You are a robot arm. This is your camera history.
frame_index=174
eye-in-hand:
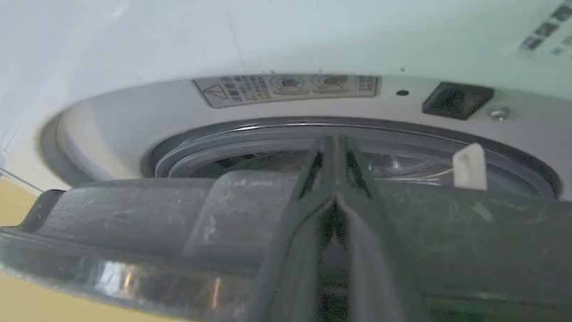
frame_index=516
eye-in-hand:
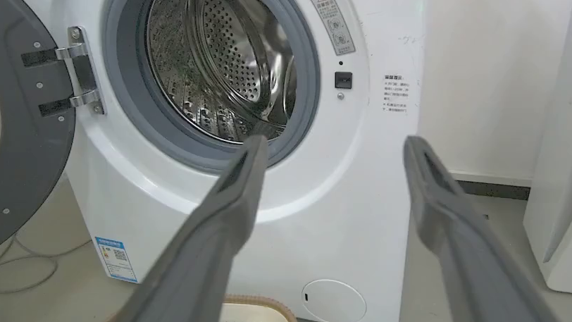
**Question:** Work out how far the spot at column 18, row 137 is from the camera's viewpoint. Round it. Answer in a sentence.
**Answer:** The z-distance from the camera to the spot at column 18, row 137 is 21in.

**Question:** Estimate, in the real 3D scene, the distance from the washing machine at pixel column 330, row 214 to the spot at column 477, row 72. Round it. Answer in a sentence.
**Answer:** The vector from the washing machine at pixel column 330, row 214 to the spot at column 477, row 72 has a length of 22in.

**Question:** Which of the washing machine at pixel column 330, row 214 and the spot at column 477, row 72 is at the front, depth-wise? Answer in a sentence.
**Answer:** Of the two, the washing machine at pixel column 330, row 214 and the spot at column 477, row 72, the one nearest the camera is the washing machine at pixel column 330, row 214.

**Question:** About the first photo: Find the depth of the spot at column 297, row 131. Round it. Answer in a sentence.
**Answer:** Measured from the camera, the spot at column 297, row 131 is 7in away.

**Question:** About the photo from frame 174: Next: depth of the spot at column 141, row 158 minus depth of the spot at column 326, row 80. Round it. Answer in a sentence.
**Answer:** With the spot at column 326, row 80 set to zero depth, the spot at column 141, row 158 sits at 4in.

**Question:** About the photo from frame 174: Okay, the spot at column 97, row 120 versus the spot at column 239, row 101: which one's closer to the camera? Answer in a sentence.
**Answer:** The spot at column 97, row 120 and the spot at column 239, row 101 differ in depth, and the closer of them is the spot at column 239, row 101.

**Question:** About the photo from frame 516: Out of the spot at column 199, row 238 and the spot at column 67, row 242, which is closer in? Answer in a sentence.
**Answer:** Of the spot at column 67, row 242 and the spot at column 199, row 238, the one nearer the lens is the spot at column 199, row 238.

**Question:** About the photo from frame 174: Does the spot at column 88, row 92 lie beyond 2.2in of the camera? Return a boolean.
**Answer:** true

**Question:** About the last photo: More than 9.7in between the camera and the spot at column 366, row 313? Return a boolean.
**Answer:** true

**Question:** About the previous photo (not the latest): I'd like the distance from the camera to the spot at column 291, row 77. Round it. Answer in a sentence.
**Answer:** The camera is separated from the spot at column 291, row 77 by 5in.

